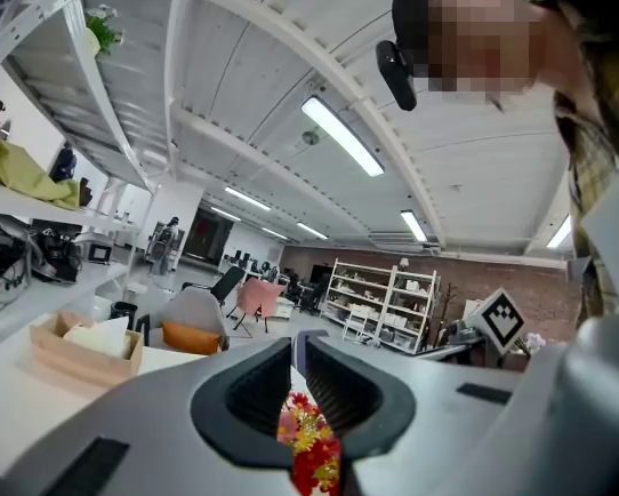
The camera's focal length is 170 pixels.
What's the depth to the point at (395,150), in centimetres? 170.0 centimetres
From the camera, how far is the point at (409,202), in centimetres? 290.1 centimetres
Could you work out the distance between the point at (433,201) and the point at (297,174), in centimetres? 247.8 centimetres
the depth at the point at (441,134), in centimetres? 144.5 centimetres
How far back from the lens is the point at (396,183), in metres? 2.547 metres
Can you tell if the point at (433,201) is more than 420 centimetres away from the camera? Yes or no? no
